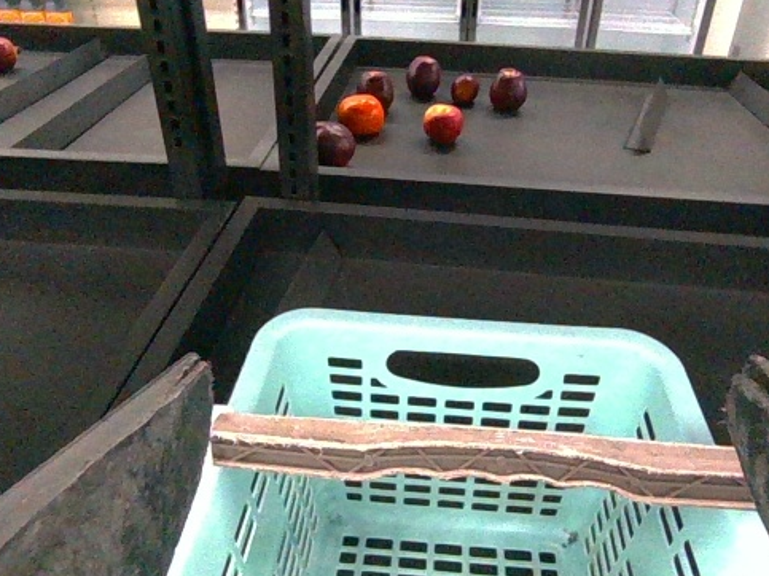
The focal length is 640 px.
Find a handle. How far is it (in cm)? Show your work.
Pixel: (475, 455)
Edge pixels: (481, 478), (485, 429)
Size in pixels = sqrt((485 - 481)^2 + (478 - 429)^2) = 49 px
True size ≈ 1.8 cm
Distance from the camera = focal length * true size / size in pixels = 640 * 1.8 / 49 = 23.5 cm
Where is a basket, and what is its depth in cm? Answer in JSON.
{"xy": [451, 551], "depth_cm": 49.4}
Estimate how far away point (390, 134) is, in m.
1.23
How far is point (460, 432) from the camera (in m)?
0.22
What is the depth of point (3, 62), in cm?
145.7
